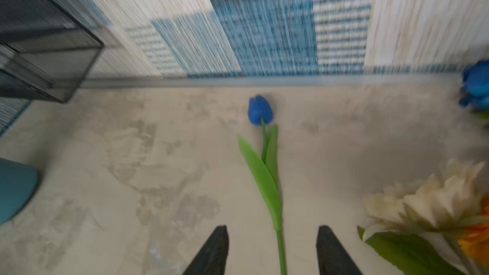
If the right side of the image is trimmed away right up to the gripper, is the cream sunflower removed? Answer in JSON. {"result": "yes"}
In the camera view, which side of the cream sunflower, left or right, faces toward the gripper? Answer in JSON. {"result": "left"}
